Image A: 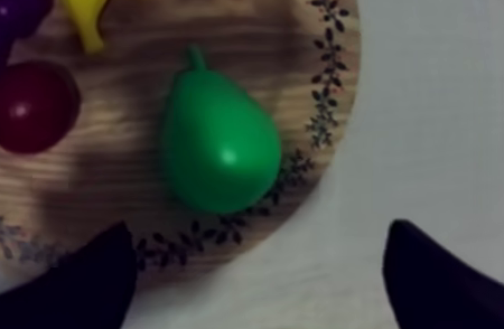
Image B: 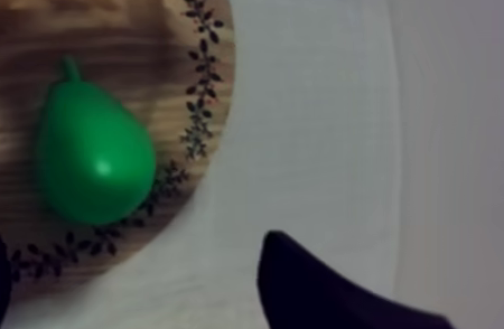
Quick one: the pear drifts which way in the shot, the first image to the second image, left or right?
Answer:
Left.
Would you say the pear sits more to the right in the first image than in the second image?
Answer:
Yes.
